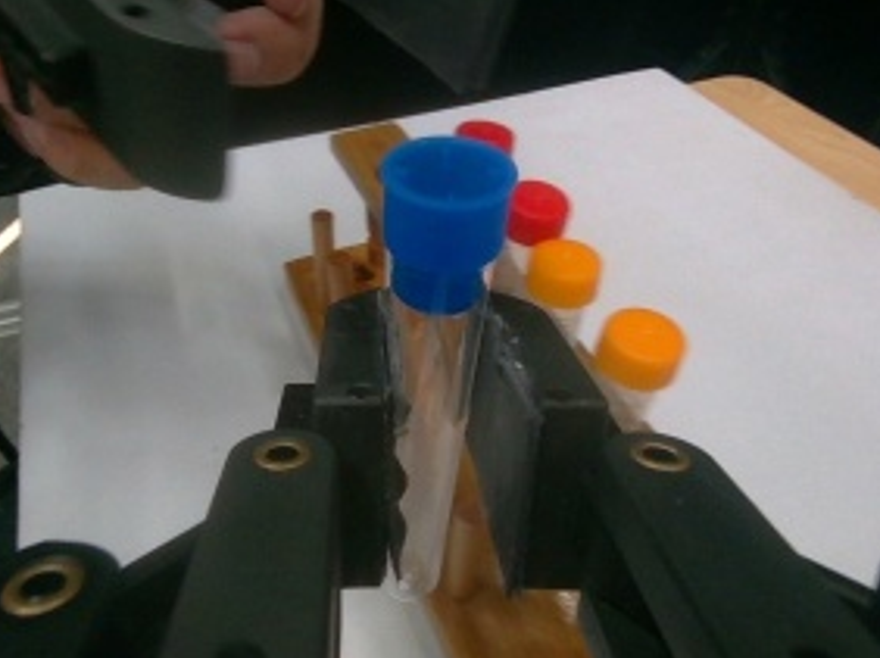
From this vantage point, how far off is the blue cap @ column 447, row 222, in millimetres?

65 millimetres.

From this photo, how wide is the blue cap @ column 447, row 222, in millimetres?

12 millimetres.

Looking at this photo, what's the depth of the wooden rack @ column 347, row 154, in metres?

0.318 metres.

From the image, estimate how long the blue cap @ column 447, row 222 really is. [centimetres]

1.9 centimetres.

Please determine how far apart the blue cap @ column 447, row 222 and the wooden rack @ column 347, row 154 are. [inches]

10.3 inches.

